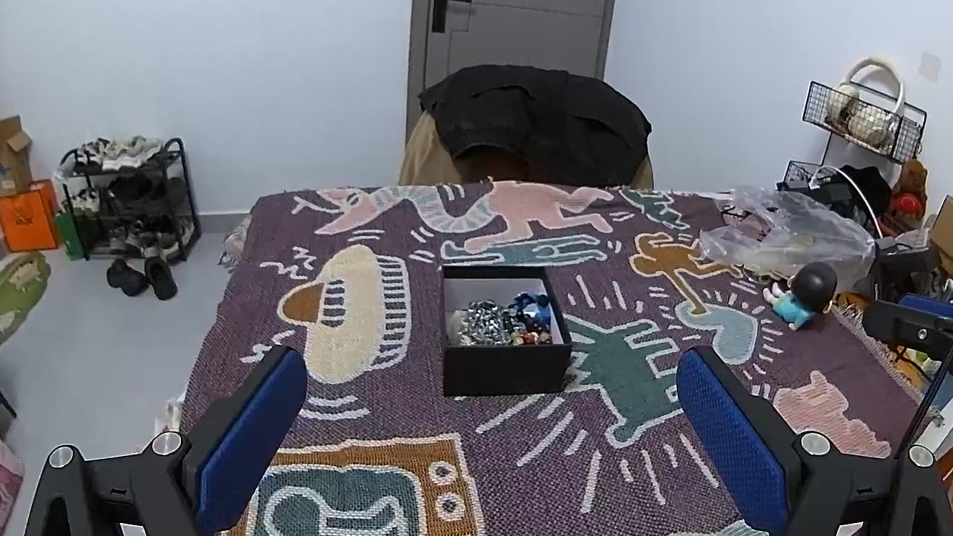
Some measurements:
deeper object, the black box vs the small figurine at <811, 291>	the small figurine
the dark jacket estimated length	49 centimetres
depth of the patterned blanket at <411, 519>	25 centimetres
